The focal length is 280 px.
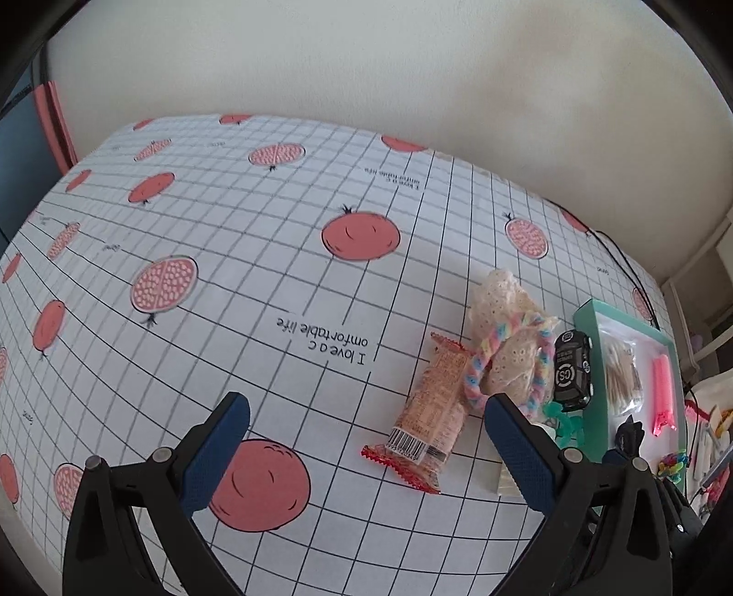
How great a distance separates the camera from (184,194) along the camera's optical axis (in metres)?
0.252

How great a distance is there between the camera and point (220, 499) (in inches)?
5.14

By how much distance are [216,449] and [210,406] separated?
0.336 ft

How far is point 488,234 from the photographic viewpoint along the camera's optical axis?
0.272 metres

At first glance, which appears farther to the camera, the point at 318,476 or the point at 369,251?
the point at 369,251

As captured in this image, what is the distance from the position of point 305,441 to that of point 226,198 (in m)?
0.247

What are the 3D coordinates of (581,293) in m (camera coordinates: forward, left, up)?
(0.256, -0.251, 0.025)

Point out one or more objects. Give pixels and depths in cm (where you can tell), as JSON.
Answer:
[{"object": "teal-rimmed tray", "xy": [591, 367]}, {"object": "orange snack packet", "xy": [428, 415], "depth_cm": 15.1}, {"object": "cream lace cloth", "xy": [500, 317]}]

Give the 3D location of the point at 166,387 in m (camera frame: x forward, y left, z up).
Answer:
(0.159, 0.140, -0.051)

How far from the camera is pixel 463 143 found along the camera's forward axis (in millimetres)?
378

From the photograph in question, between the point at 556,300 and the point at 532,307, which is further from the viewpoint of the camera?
the point at 556,300

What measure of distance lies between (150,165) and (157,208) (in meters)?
0.136

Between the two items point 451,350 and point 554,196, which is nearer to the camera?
point 451,350

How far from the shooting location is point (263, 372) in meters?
0.176

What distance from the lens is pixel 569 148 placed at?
0.301 meters

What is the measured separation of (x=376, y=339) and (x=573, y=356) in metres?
0.157

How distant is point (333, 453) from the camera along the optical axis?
0.516 feet

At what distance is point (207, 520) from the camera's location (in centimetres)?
12.1
